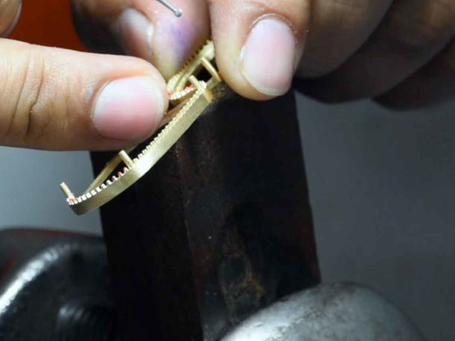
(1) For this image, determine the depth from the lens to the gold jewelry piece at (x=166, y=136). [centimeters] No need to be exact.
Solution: roughly 23 cm
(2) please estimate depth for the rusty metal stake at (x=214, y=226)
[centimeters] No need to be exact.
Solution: roughly 24 cm
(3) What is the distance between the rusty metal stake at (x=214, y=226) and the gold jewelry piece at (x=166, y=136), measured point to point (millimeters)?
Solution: roughly 26 mm
